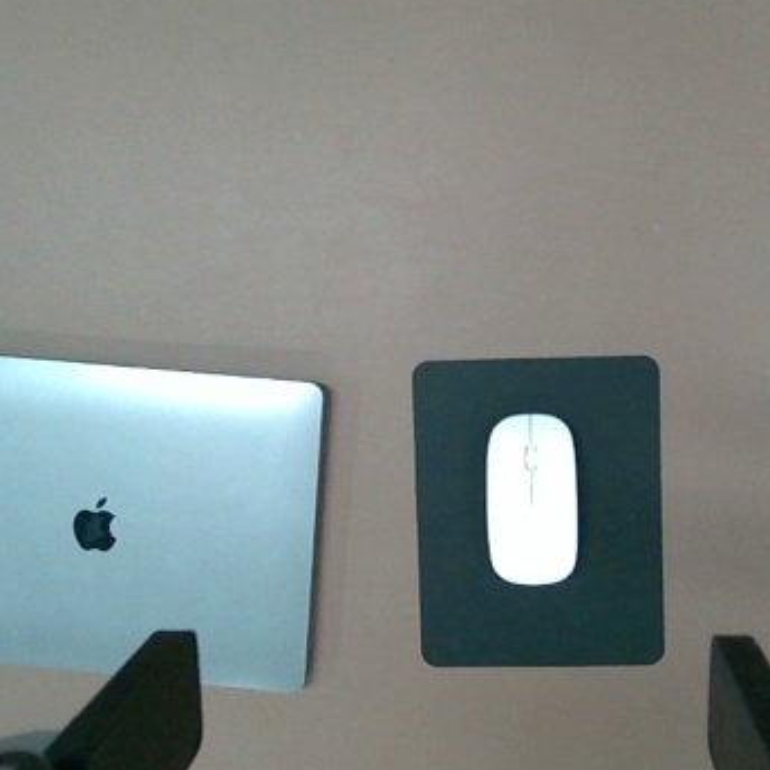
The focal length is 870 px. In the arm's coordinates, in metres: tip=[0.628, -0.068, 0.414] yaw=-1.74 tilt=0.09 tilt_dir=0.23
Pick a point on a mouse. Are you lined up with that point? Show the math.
Mouse: at (529, 448)
Going straight down, the gripper lands at: (516, 445)
Gap right in the picture ≈ 0.009 m
Gap up in the picture ≈ -0.003 m
Picture right, in the arm's axes = (cos(yaw), sin(yaw)) = (cos(-1.74), sin(-1.74)) = (-0.168, -0.986)
Picture up, in the arm's axes = (-sin(yaw), cos(yaw)) = (0.986, -0.168)
Move = gap right × picture right + gap up × picture up = 0.009 × (-0.168, -0.986) + (-0.003) × (0.986, -0.168) = (-0.004, -0.008) m
Target = tip + move = (0.628, -0.068) + (-0.004, -0.008) = (0.624, -0.076) m
Length of the move = √((-0.004)² + (-0.008)²) = 0.009 m
Lined up (within 0.02 m)? 0.009 < 0.02, so yes
